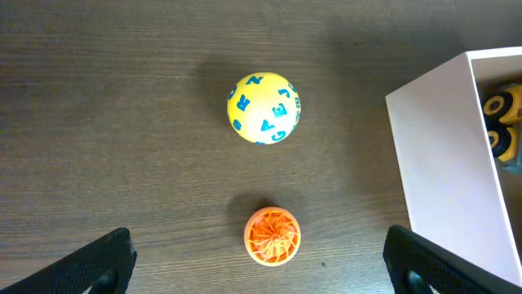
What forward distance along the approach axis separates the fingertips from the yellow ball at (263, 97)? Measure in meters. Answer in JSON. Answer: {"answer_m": 0.141}
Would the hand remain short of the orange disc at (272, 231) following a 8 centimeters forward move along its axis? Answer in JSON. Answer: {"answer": true}
